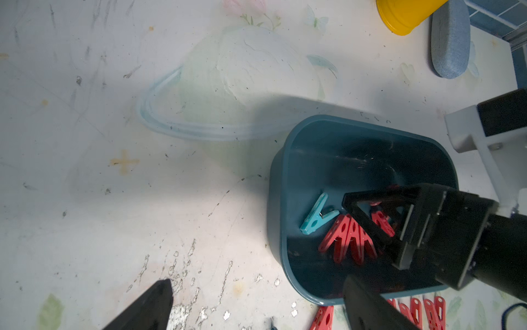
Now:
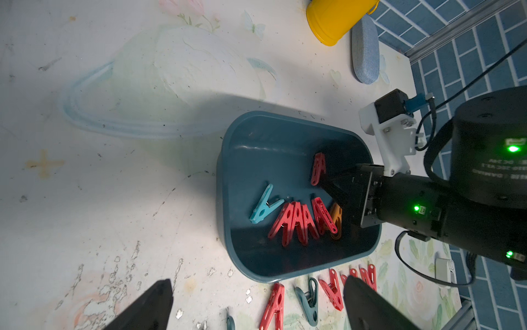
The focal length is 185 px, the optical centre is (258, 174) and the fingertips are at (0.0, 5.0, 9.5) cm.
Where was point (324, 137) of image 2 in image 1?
[392, 144]
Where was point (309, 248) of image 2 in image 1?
[364, 268]
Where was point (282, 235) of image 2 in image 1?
[334, 250]
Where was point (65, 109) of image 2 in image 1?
[141, 113]
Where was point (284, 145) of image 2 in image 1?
[343, 151]
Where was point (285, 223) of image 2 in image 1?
[339, 237]
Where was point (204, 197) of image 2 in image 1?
[256, 201]
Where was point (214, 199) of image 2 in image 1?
[266, 204]
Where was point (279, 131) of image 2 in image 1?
[341, 136]
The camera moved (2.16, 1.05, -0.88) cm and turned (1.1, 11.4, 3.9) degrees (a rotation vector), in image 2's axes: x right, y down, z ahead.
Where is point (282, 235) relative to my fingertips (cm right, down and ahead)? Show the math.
Match in image 1: (334, 250)
Lens distortion: small
Corrected for the turn = (334, 250) rotated by (-1.1, -11.4, -3.9) degrees = (299, 246)
Disparity in x = 299 − 282 = 17 px
Pixels from centre = 299 − 258 = 41 px
Depth = (focal length × move right − pixels from centre × move ahead) / disparity = (185 × 2.16 − 41 × (-0.88)) / 17 = (399.6 − (-36.08)) / 17 = 435.68 / 17 = 25.6 cm
Right of the camera ≈ 3.4 cm
Down from the camera ≈ 7.9 cm
Offset = (right, down, depth) − fingertips = (3.4, 7.9, 25.6) − (0.0, 5.0, 9.5) = (3.4, 2.9, 16.1) cm
Would the fingertips close on that exact spot? no
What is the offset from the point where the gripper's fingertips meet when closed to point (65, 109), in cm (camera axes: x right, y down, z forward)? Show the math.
Match in image 1: (141, 113)
Lens distortion: small, but non-square pixels can throw off triangulation
Estimated depth ≈ 17.6 cm
Right of the camera ≈ -18.4 cm
Down from the camera ≈ -5.8 cm
Offset = (right, down, depth) − fingertips = (-18.4, -5.8, 17.6) − (0.0, 5.0, 9.5) = (-18.4, -10.8, 8.1) cm
Would the fingertips close on that exact spot? no
